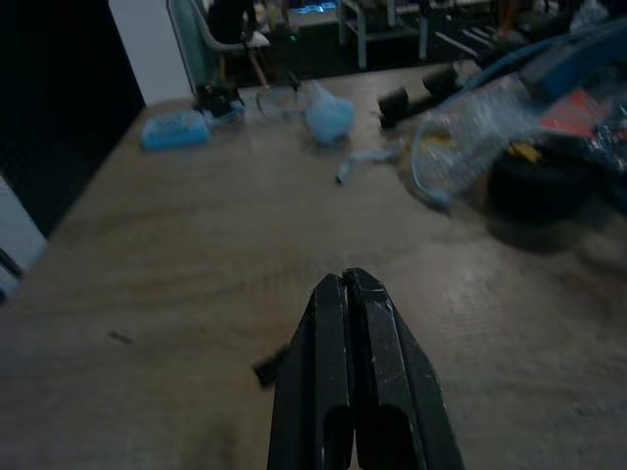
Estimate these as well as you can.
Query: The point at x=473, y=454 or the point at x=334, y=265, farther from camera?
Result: point at x=334, y=265
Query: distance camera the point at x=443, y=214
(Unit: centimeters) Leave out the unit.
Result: 33.6
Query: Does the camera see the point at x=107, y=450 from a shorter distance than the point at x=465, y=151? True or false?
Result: True.
